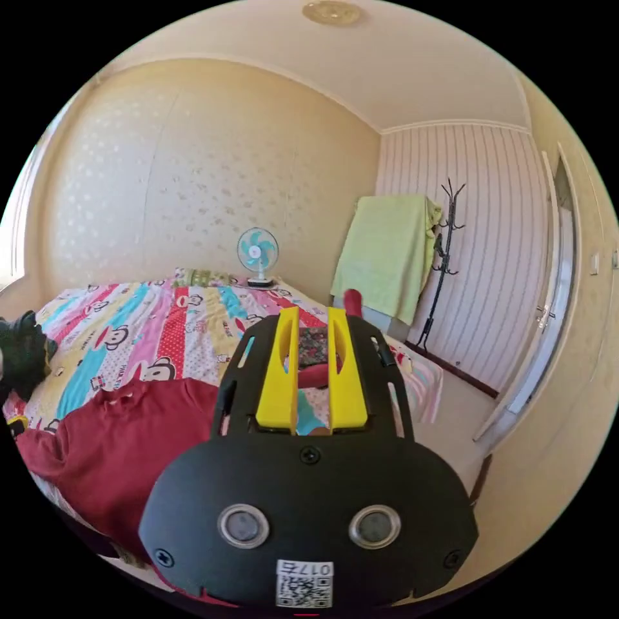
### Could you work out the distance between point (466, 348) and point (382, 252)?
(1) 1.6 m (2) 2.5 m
1

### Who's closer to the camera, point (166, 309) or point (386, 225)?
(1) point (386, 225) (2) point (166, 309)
2

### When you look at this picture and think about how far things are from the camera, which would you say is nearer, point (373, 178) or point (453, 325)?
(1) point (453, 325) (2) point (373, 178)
1

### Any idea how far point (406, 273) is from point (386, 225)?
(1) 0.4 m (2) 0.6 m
2

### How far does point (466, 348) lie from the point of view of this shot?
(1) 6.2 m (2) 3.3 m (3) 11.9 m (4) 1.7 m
4

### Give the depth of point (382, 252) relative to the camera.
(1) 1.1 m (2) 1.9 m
2

